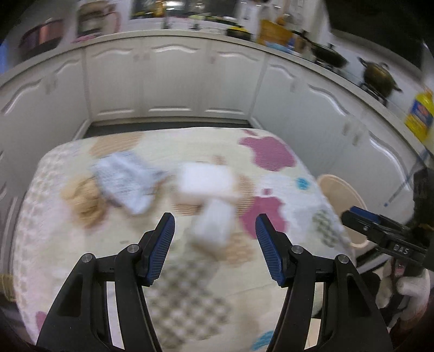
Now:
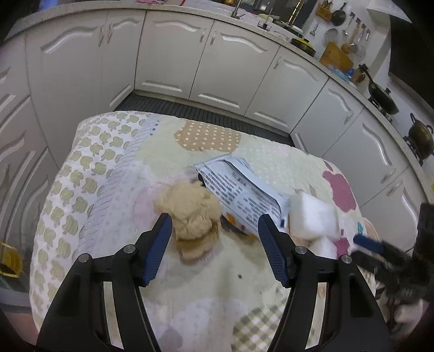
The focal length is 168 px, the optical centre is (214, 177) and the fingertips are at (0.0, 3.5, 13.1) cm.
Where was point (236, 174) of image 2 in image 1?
[112, 165]
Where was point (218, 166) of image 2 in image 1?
[103, 163]
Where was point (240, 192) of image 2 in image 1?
[114, 176]
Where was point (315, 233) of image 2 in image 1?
[197, 196]
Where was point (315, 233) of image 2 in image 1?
[196, 197]
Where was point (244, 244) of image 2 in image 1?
[125, 213]
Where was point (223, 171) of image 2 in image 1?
[105, 165]
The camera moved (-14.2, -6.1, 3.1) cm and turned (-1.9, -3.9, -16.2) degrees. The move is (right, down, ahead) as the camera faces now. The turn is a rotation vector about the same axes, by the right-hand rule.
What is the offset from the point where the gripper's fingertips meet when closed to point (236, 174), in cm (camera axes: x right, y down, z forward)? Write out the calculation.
In image 1: (112, 165)
Lens distortion: too large to triangulate
Depth ~ 18.1 cm
Right of the camera = (x - centre x) * depth / focal length = (236 - 214) * 18.1 / 168 = 2.4 cm
Down from the camera = (y - centre y) * depth / focal length = (174 - 177) * 18.1 / 168 = -0.3 cm
From the fingertips = (right, down, depth) - fingertips = (2.4, -0.3, 18.1) - (0.0, 3.5, 13.1) = (2.4, -3.8, 5.0) cm
Would the fingertips close on that exact spot? no
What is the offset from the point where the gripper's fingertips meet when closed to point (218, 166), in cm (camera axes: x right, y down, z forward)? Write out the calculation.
In image 1: (103, 163)
Lens distortion: too large to triangulate
Depth ~ 18.6 cm
Right of the camera = (x - centre x) * depth / focal length = (218 - 214) * 18.6 / 168 = 0.4 cm
Down from the camera = (y - centre y) * depth / focal length = (166 - 177) * 18.6 / 168 = -1.2 cm
From the fingertips = (right, down, depth) - fingertips = (0.4, -1.2, 18.6) - (0.0, 3.5, 13.1) = (0.4, -4.7, 5.5) cm
Would the fingertips close on that exact spot? no
